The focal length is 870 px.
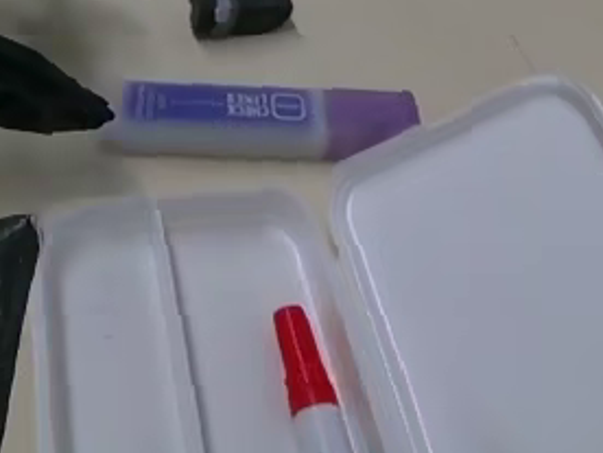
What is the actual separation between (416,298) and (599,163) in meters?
0.07

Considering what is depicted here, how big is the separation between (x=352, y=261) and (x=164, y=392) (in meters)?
0.07

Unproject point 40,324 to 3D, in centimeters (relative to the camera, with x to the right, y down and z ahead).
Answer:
(-7.8, 2.9, 25.4)

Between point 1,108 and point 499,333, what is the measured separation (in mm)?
161

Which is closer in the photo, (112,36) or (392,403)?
(392,403)

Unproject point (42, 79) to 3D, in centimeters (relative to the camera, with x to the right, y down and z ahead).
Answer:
(-7.9, -4.4, 25.4)

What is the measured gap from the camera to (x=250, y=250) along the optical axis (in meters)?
0.28

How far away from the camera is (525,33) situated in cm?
37.6

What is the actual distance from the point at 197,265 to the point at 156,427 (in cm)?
5.5

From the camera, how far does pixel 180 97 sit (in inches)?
11.60

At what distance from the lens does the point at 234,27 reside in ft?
1.09

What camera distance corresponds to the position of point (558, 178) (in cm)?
25.3

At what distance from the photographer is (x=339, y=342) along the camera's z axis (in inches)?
10.38

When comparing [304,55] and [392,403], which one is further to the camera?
[304,55]

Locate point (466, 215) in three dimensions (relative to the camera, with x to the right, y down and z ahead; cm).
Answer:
(4.9, -0.3, 26.2)

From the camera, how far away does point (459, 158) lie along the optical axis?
270 mm

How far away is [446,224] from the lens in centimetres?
26.3

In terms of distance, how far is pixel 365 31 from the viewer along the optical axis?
14.05 inches

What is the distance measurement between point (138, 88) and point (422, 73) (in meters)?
0.12

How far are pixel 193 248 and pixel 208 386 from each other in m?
0.05
